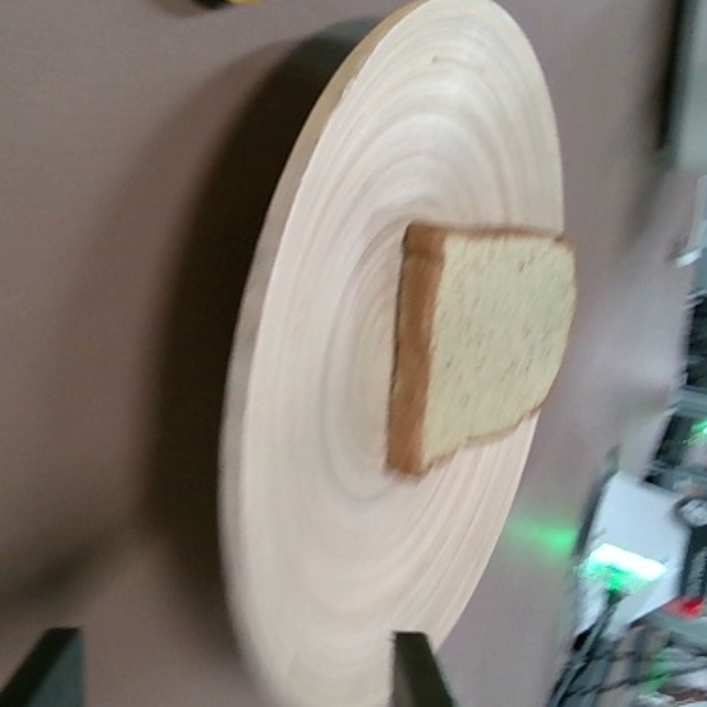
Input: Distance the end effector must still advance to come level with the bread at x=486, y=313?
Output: ~16.4 centimeters
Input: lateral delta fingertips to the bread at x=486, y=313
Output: 9.9 centimeters to the right
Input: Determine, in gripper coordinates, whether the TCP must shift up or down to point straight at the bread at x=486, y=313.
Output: up
